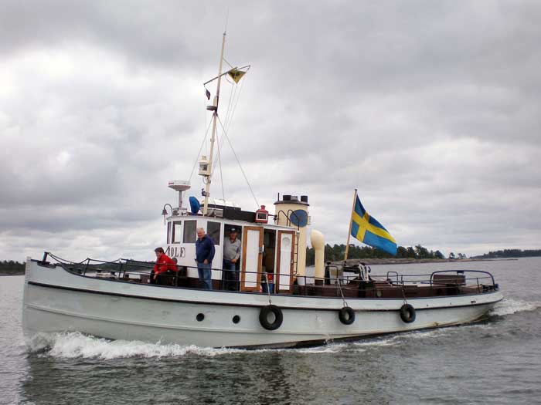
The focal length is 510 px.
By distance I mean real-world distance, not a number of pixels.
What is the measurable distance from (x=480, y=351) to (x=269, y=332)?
238 inches

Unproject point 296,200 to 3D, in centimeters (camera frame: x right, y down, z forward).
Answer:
(87, -5, 1700)

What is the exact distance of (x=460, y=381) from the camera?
1124 centimetres

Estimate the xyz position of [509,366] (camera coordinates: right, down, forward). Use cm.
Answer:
(595, 408, 1262)

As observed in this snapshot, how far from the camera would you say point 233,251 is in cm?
1398

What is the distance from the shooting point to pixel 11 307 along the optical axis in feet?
109

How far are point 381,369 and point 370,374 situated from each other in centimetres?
58

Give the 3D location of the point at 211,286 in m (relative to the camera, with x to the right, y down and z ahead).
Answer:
(-1.52, 2.16, 13.00)

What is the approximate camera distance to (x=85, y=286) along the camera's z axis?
12008mm

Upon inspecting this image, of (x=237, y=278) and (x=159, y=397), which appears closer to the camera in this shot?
(x=159, y=397)

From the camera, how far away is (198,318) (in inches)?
492

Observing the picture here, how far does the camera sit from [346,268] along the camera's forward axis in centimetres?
1802

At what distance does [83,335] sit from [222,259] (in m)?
3.95

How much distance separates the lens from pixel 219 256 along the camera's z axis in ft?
45.5

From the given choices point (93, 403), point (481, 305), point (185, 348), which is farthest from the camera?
point (481, 305)

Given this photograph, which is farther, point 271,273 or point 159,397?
point 271,273

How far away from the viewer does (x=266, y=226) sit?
14.6m

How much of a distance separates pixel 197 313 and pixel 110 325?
2.05 m

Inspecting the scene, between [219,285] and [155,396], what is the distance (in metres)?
4.39

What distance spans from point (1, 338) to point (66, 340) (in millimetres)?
7330

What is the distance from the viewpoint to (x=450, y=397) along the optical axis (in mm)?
10109

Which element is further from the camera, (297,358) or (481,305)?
(481,305)

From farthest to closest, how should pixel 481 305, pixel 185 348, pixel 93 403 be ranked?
1. pixel 481 305
2. pixel 185 348
3. pixel 93 403
